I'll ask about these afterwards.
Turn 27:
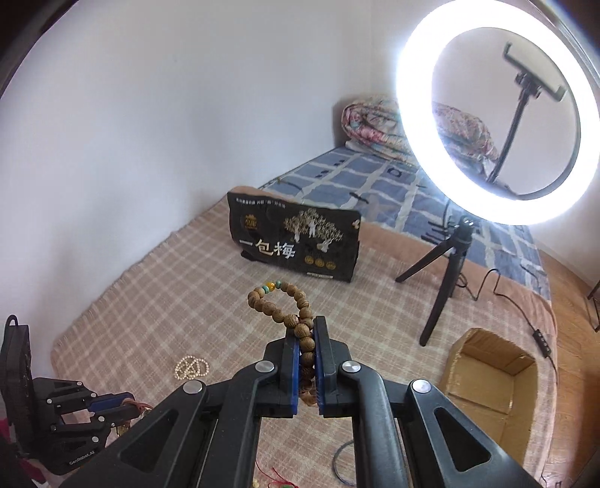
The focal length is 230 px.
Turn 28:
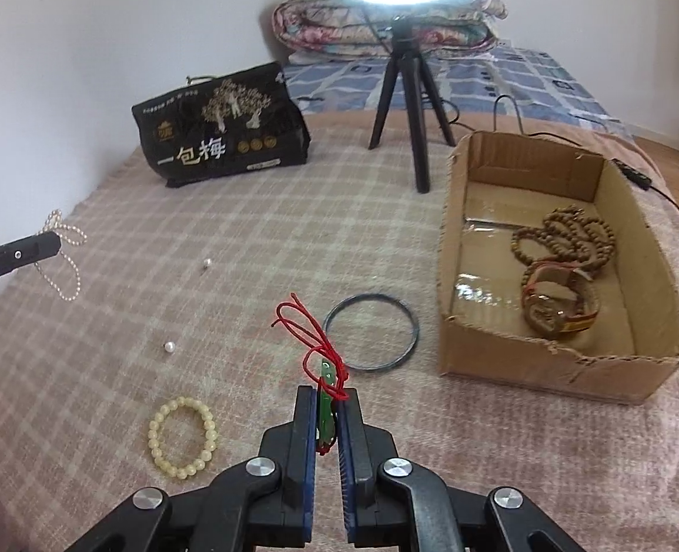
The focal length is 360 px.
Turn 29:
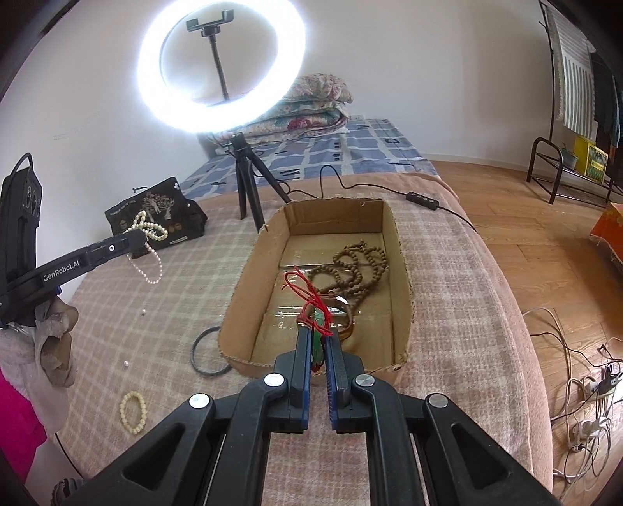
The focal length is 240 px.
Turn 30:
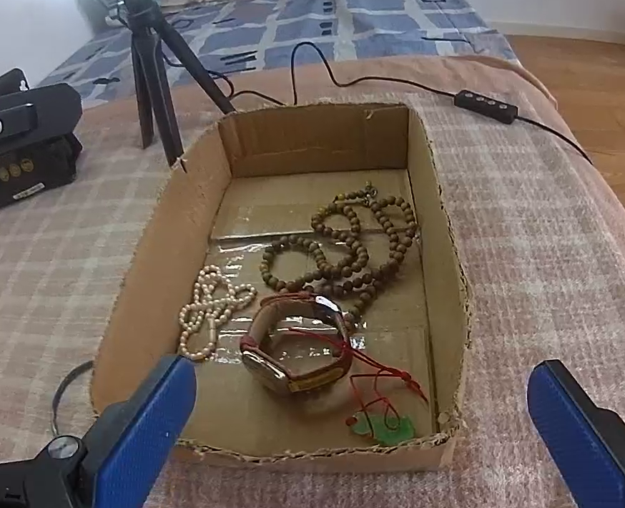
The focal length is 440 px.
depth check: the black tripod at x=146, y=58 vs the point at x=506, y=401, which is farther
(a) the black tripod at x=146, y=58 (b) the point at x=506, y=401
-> (a)
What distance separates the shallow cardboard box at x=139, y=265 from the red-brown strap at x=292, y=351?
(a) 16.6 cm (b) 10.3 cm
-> (b)
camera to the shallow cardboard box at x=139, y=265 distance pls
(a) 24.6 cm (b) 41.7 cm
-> (a)
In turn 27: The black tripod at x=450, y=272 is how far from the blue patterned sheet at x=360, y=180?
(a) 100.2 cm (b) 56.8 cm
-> (b)
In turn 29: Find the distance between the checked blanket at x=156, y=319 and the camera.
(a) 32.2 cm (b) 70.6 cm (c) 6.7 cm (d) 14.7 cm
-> (a)
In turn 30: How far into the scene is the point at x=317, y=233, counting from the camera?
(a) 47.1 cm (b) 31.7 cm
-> (b)
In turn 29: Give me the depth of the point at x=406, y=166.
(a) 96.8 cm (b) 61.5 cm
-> (b)
